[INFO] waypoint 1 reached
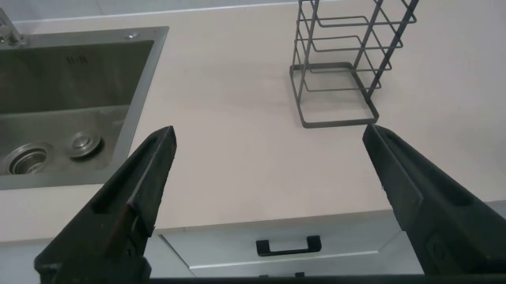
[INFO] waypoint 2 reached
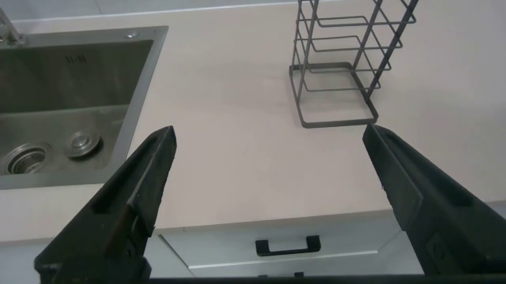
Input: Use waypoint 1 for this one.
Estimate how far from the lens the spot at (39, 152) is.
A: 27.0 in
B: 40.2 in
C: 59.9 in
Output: A
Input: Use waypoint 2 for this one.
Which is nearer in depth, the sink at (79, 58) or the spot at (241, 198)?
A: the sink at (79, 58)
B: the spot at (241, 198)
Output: B
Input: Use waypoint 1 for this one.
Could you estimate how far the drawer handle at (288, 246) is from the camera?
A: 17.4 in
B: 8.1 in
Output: A
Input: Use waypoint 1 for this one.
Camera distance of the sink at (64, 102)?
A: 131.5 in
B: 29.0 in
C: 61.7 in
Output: B
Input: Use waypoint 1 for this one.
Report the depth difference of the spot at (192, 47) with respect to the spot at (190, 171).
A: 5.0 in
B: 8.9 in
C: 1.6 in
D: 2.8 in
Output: B
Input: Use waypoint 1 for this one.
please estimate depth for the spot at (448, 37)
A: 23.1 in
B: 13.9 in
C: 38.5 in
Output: A
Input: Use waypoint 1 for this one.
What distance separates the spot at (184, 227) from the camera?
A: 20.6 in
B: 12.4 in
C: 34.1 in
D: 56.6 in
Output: B
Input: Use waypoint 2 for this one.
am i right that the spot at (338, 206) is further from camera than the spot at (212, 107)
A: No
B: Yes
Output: A
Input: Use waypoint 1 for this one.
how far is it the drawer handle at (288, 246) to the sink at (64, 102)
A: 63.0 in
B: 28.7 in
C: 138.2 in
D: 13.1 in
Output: B
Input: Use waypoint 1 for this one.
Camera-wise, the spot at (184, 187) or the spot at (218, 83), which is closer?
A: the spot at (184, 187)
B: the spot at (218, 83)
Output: A
